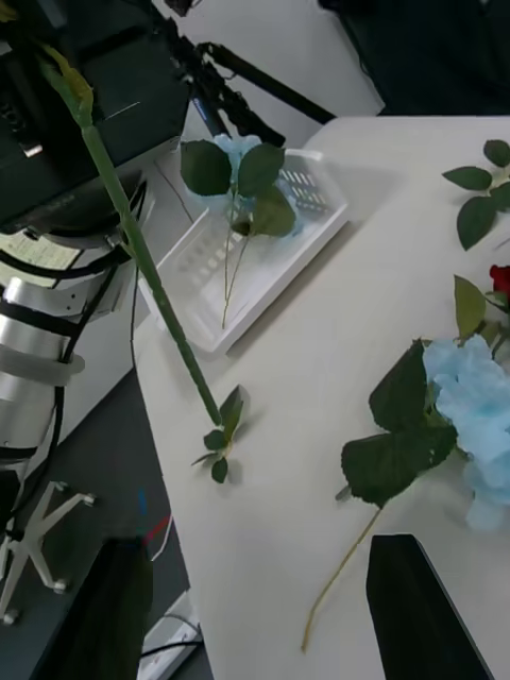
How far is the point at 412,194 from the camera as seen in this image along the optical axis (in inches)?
24.37

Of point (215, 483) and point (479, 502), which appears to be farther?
point (215, 483)

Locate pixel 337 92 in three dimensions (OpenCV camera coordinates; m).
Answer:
(0.500, -1.421, 2.365)

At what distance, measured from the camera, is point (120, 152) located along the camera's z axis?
0.186 metres

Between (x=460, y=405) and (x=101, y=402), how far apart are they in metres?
2.640

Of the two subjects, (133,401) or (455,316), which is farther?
(133,401)

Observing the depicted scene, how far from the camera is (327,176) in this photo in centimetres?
63.8

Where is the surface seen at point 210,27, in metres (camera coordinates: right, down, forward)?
(-0.187, -1.518, 1.992)

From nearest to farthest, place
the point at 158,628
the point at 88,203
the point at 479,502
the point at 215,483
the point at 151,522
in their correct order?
the point at 88,203, the point at 479,502, the point at 215,483, the point at 158,628, the point at 151,522

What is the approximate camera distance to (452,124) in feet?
2.135

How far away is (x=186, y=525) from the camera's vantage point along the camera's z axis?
54.7 centimetres

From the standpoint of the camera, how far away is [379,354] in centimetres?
49.3

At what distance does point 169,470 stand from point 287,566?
0.890 feet

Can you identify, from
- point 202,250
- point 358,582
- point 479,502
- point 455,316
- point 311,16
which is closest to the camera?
point 479,502

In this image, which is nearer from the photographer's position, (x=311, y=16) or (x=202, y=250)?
(x=202, y=250)

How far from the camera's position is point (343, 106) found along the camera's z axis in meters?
2.414

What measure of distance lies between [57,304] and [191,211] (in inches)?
80.15

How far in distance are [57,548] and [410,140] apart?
91.15 inches

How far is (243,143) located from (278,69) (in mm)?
1863

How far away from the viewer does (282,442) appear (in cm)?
51.8

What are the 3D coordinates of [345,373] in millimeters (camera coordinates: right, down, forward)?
(118, 39, 513)

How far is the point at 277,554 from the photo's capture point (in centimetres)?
43.5

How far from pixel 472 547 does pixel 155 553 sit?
1.568m
